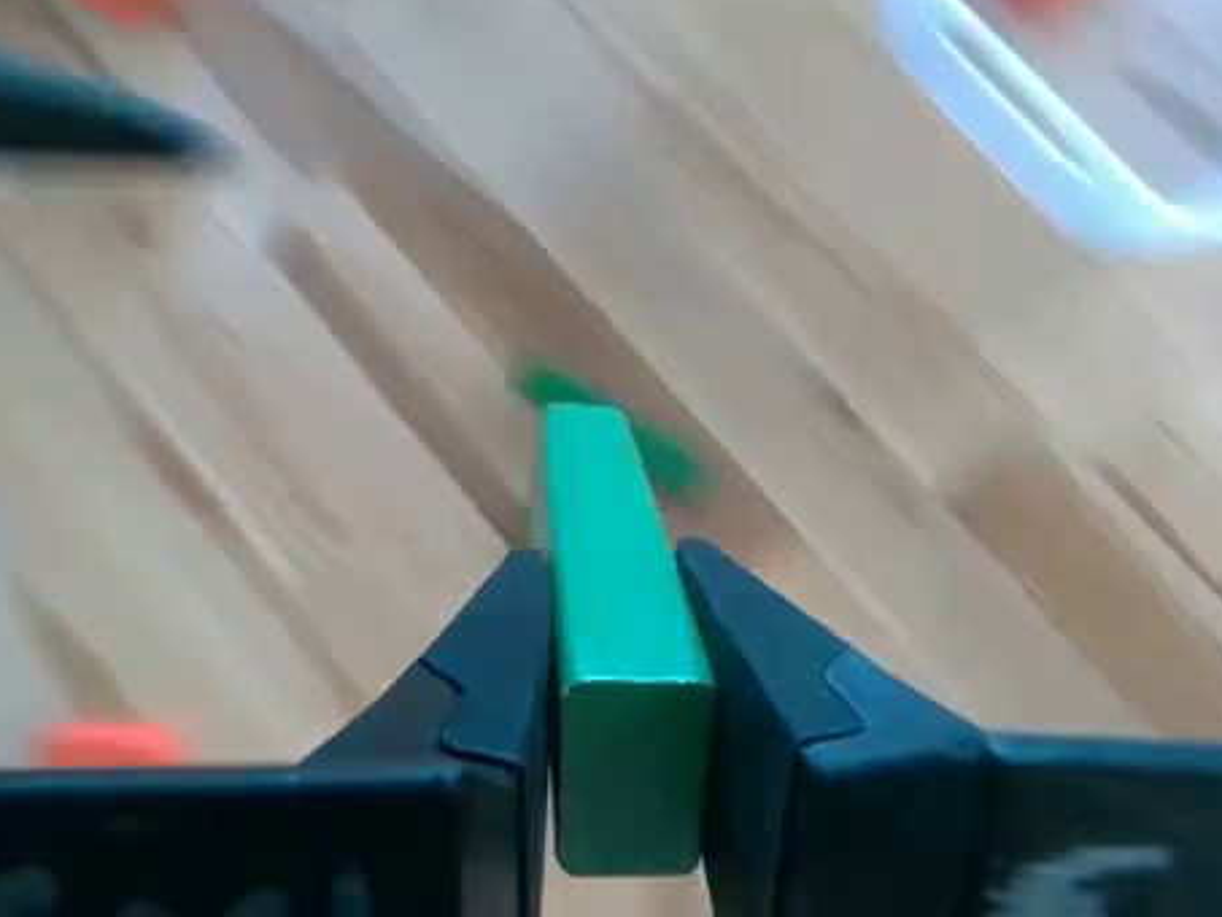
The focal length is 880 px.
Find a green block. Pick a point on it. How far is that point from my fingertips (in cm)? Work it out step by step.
Where the fingertips would meet: pixel (606, 585), depth ≈ 10.9 cm
Green block: pixel (632, 662), depth ≈ 7.9 cm
Forward = object depth − fingertip depth = 7.9 − 10.9 = -3.0 cm
Right of the fingertips ≈ -0.1 cm
Down from the fingertips ≈ 0.2 cm
Straight-line distance = √(forward² + right² + down²) = √((-3.0)² + (-0.1)² + 0.2²) = 3.0 cm
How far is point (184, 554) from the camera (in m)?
0.384
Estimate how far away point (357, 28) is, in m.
0.358
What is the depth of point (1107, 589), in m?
0.294
